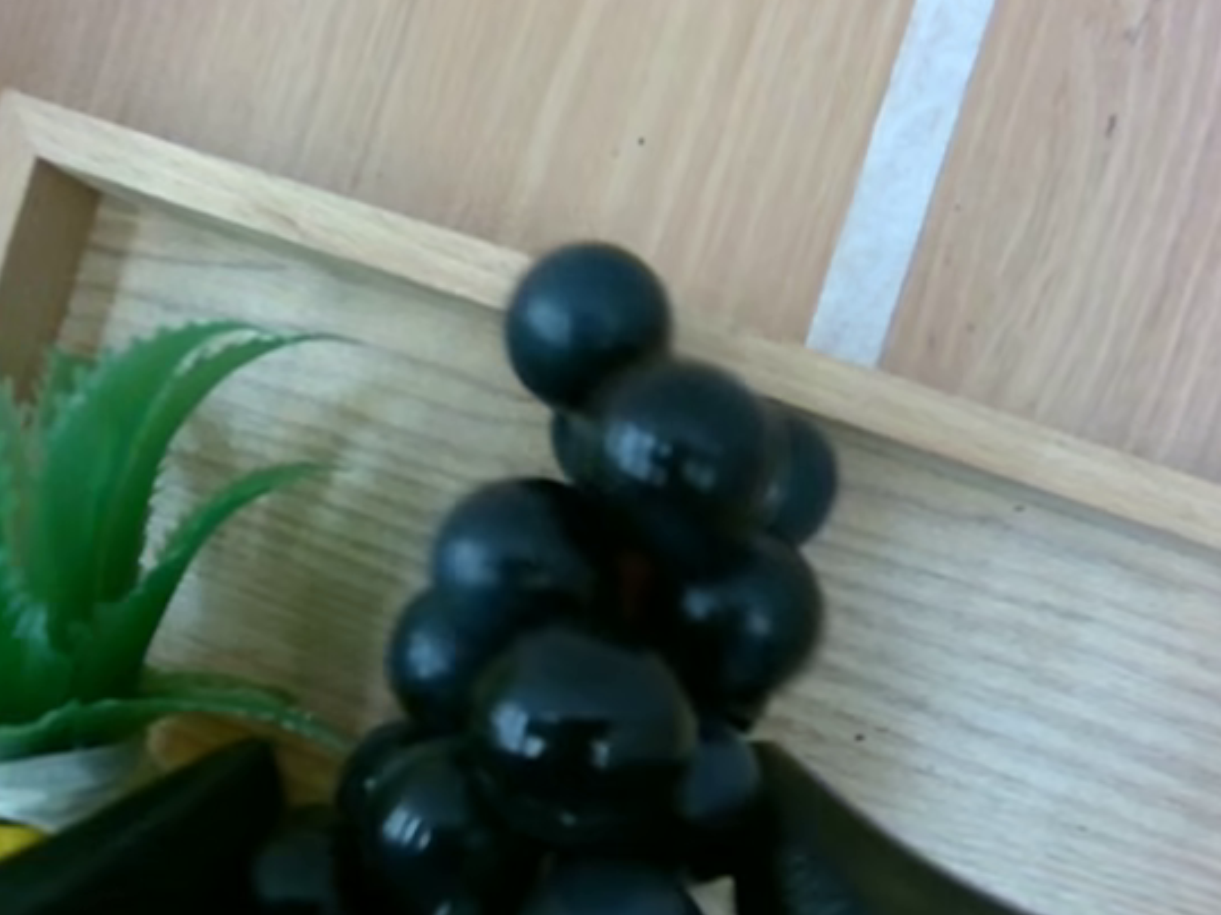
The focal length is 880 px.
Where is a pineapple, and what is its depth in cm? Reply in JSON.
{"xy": [19, 603], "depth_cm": 9.6}
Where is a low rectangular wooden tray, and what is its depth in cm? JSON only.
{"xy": [1065, 687], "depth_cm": 13.0}
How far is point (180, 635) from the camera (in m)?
0.143
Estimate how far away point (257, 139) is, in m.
0.149
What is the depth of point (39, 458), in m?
0.099
